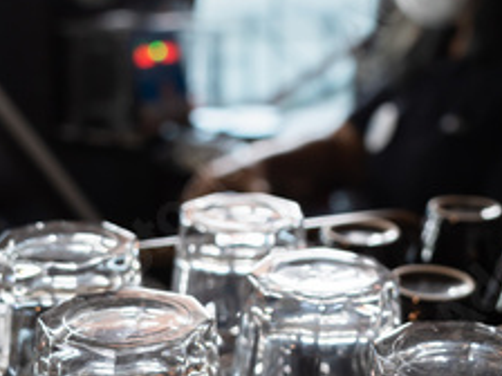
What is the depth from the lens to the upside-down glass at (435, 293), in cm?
56.6
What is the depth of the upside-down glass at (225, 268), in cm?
60.7
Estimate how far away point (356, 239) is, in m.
0.69
